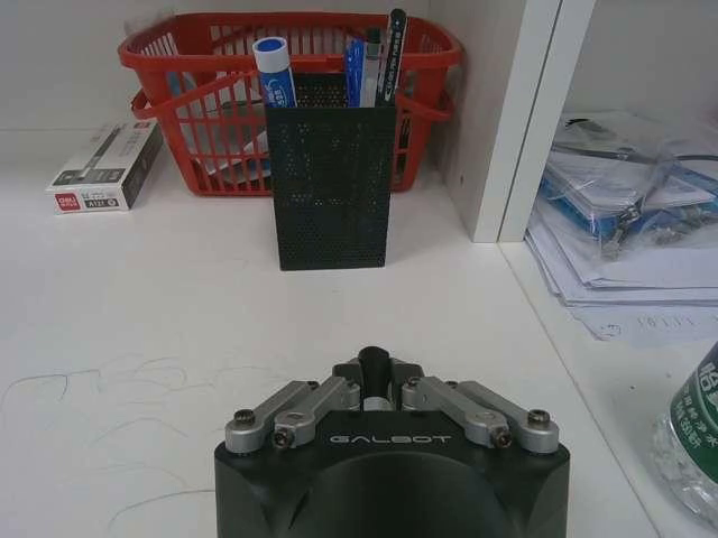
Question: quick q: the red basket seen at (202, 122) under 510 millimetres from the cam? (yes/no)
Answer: Yes

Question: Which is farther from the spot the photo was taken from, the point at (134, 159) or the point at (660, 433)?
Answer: The point at (134, 159)

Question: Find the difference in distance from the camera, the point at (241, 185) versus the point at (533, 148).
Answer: Approx. 85 millimetres

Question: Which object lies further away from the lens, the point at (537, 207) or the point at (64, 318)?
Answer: The point at (537, 207)

